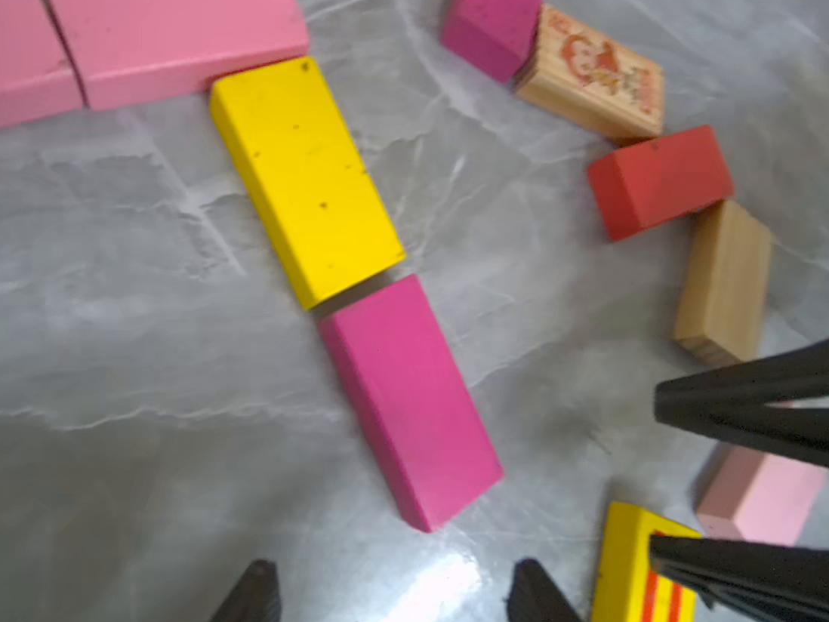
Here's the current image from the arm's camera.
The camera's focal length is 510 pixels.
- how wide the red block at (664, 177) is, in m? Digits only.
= 0.030
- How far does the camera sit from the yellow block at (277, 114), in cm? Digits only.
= 13.6
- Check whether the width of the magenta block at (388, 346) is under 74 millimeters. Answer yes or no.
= yes
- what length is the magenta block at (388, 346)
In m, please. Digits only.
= 0.059
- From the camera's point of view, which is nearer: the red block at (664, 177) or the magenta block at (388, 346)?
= magenta block
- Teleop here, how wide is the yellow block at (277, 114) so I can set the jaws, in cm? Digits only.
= 3.2
